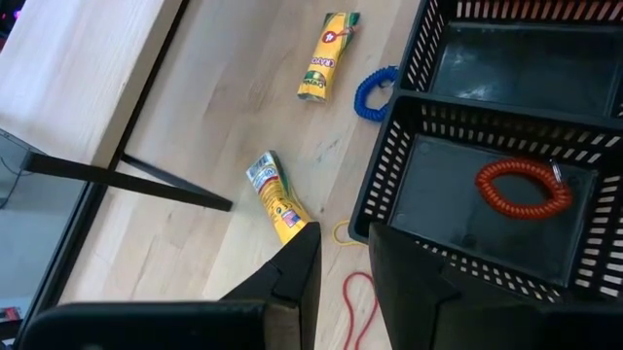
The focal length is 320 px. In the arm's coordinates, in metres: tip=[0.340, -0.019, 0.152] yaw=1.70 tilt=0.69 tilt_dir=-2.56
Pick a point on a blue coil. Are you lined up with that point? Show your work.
Blue coil: at (370, 92)
Spot straight below the gripper: (395, 248)
Error right in the picture ≈ -0.013 m
Error up in the picture ≈ 0.145 m
Picture right, in the arm's axes = (cos(yaw), sin(yaw)) = (cos(1.70), sin(1.70)) = (-0.129, 0.992)
Picture up, in the arm's axes = (-sin(yaw), cos(yaw)) = (-0.992, -0.129)
Move = error right × picture right + error up × picture up = -0.013 × (-0.129, 0.992) + 0.145 × (-0.992, -0.129) = (-0.142, -0.032) m
Goal = tip + move = (0.340, -0.019) + (-0.142, -0.032) = (0.198, -0.051) m
Distance to move = √((-0.142)² + (-0.032)²) = 0.146 m
Lined up (within 0.02 m)? 0.146 ≥ 0.02, so no
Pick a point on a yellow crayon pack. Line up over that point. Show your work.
Yellow crayon pack: at (280, 205)
Spot straight below the gripper: (395, 248)
Error right in the picture ≈ -0.092 m
Error up in the picture ≈ 0.038 m
Picture right, in the arm's axes = (cos(yaw), sin(yaw)) = (cos(1.70), sin(1.70)) = (-0.129, 0.992)
Picture up, in the arm's axes = (-sin(yaw), cos(yaw)) = (-0.992, -0.129)
Move = error right × picture right + error up × picture up = -0.092 × (-0.129, 0.992) + 0.038 × (-0.992, -0.129) = (-0.026, -0.096) m
Goal = tip + move = (0.340, -0.019) + (-0.026, -0.096) = (0.314, -0.115) m
Distance to move = √((-0.026)² + (-0.096)²) = 0.099 m
Lined up before moving (within 0.02 m)? 0.099 ≥ 0.02, so no
